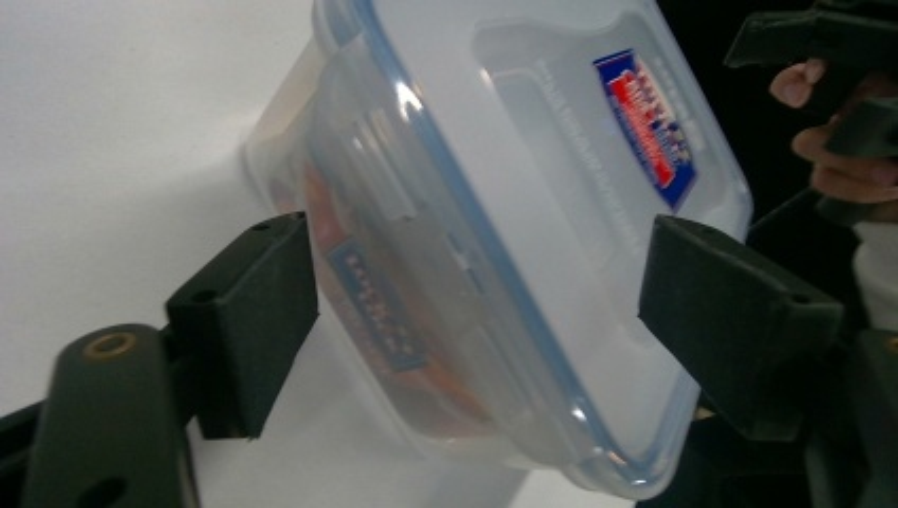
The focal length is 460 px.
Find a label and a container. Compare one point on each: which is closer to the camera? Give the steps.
Label: at (644, 111), depth ≈ 15.2 cm
Container: at (496, 132), depth ≈ 9.4 cm
Depths: 9.4 < 15.2
Closer: container
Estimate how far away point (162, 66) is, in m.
0.121
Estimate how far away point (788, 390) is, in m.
0.076
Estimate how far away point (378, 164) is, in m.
0.088
